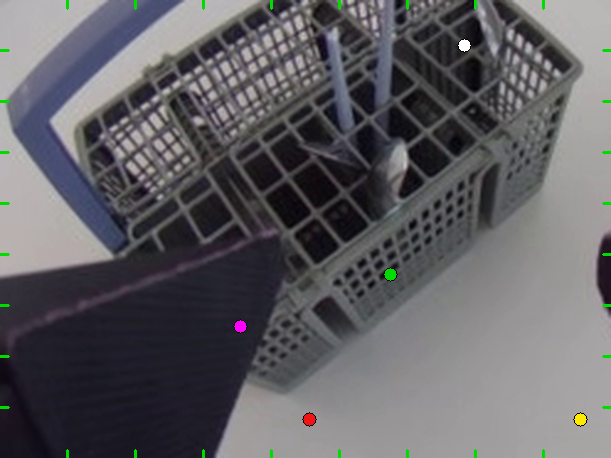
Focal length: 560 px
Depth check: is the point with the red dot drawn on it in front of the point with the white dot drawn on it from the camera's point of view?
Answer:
no
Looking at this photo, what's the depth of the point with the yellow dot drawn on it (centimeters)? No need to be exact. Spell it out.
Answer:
twenty-seven centimetres
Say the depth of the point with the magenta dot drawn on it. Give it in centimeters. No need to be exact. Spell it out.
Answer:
ten centimetres
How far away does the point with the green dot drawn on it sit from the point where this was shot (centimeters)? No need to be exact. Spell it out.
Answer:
twenty-seven centimetres
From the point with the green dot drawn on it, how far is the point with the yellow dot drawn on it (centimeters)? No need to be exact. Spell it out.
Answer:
fourteen centimetres
